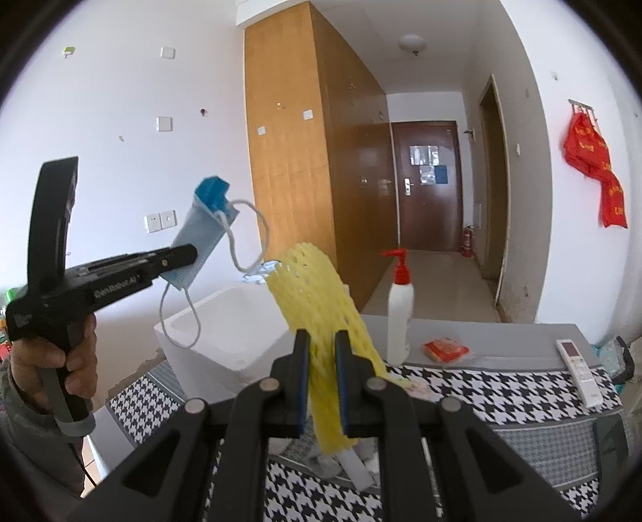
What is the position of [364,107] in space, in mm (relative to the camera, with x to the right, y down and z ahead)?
(414, -1602, 1969)

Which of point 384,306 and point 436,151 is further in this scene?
point 436,151

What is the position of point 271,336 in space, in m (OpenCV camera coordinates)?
(-0.051, 0.065, 0.243)

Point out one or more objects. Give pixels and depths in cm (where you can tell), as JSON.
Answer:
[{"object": "yellow foam net sleeve", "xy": [317, 297]}, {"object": "white foam box", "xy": [225, 321], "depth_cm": 37.0}]

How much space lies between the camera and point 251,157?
153.4cm

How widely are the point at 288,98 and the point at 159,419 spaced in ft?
5.50

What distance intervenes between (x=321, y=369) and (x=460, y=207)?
3837 mm

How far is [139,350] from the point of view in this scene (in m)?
0.93

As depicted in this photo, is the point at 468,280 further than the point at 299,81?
Yes

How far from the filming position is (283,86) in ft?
4.10

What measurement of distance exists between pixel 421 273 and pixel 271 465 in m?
2.82

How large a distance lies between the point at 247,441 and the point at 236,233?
62.81 inches

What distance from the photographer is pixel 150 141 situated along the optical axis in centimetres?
87.2

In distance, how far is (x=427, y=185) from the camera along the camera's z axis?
3.28 meters

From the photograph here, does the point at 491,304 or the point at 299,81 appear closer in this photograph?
the point at 299,81

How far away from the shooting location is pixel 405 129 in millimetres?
3102

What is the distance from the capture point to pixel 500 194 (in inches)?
77.72

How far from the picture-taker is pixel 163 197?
101.6 cm
